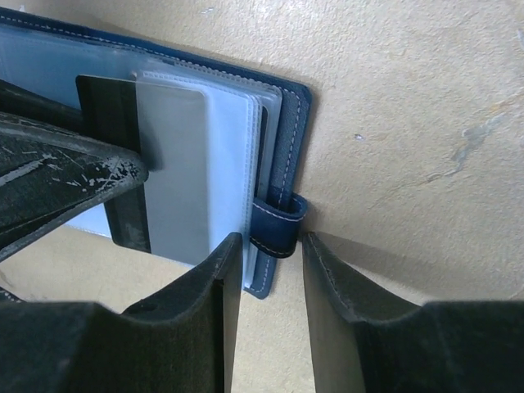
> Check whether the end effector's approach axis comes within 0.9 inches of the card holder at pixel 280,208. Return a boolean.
True
